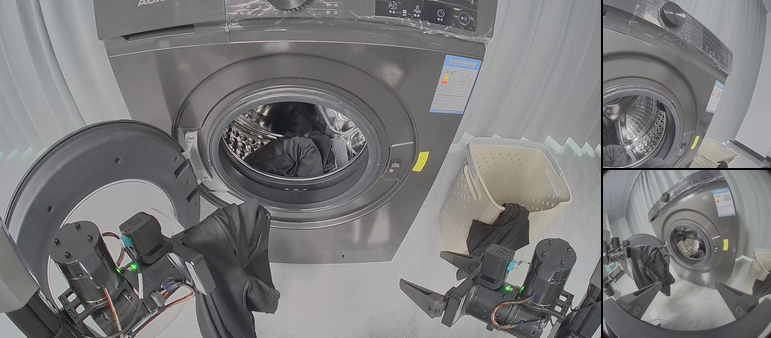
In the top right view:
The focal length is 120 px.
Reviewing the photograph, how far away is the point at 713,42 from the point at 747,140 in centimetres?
240.9

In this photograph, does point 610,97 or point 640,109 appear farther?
point 640,109

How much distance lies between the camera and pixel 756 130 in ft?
7.070

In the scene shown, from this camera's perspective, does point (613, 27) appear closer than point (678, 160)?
Yes

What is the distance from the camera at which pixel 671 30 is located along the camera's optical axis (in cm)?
26.8

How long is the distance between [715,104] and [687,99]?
0.460 ft

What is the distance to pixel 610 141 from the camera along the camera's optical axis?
48.1cm

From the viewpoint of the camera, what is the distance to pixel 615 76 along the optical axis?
0.711 ft

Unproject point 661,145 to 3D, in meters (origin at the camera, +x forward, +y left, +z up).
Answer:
(0.394, 0.081, -0.218)

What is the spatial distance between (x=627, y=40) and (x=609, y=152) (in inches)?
17.03

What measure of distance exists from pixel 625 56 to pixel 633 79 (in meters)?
0.053

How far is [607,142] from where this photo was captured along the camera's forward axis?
47.1 cm

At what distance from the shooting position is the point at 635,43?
0.225 m

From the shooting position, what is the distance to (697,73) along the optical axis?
357 millimetres

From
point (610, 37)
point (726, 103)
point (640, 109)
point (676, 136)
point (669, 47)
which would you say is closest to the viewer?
point (610, 37)

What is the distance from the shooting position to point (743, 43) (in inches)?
66.83

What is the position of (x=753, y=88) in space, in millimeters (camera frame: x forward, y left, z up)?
(2278, -1228, -25)

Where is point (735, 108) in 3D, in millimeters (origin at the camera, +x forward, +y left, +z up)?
(1904, -754, -342)

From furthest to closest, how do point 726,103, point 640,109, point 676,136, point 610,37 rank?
point 726,103 → point 640,109 → point 676,136 → point 610,37

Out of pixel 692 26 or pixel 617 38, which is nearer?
pixel 617 38

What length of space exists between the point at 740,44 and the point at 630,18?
168.6 cm

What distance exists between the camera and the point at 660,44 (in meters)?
0.262

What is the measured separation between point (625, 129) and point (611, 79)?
16.45 inches
